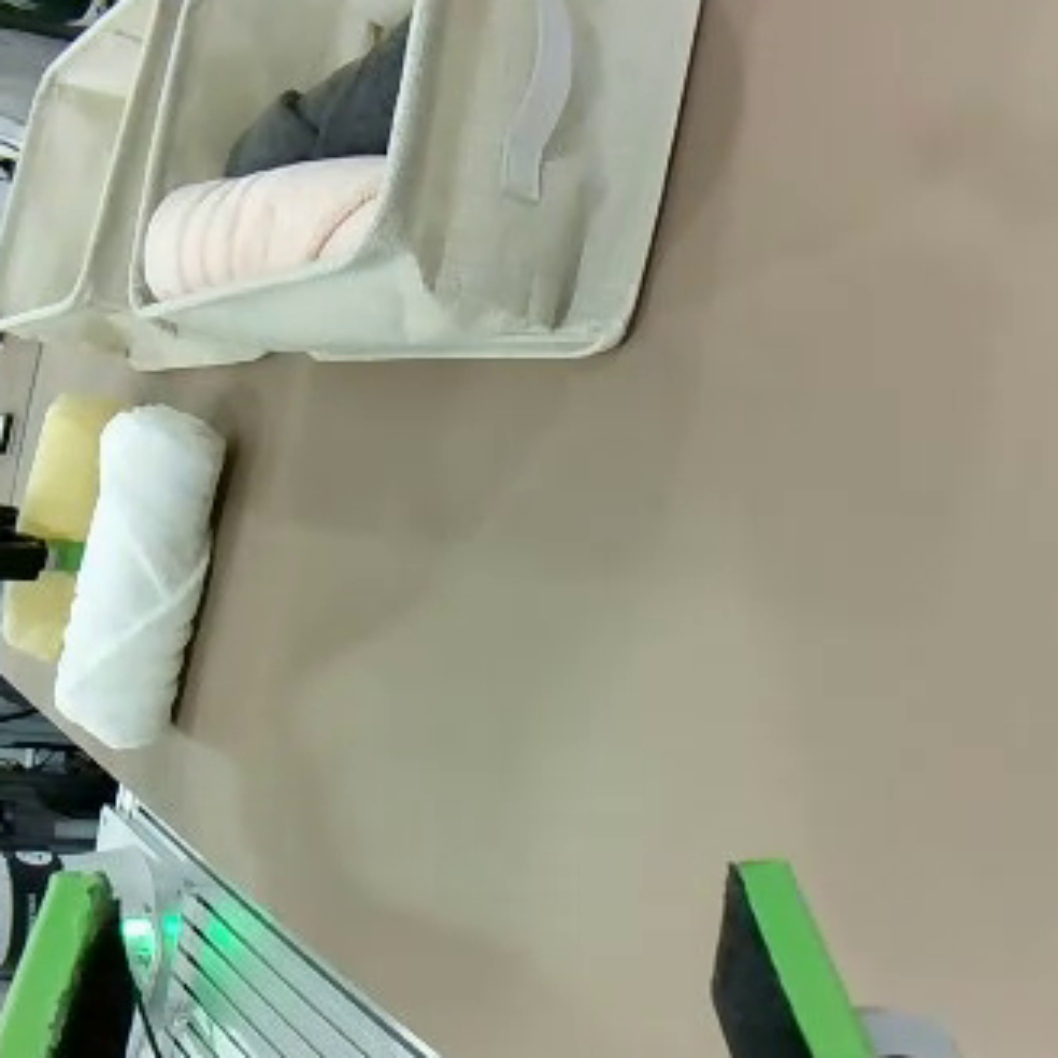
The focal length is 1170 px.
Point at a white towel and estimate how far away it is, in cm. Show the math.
Pixel: (159, 456)
Opposite edges: (108, 742), (171, 410)
Apparent span = sqrt((171 - 108)**2 + (742 - 410)**2) = 338 px
Actual span ~ 21.8 cm
Depth = focal length * actual span / apparent span = 1170 * 21.8 / 338 = 75.5 cm
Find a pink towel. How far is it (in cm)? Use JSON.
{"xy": [266, 224], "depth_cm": 49.6}
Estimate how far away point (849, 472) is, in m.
0.36
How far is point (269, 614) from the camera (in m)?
0.67
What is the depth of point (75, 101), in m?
0.83
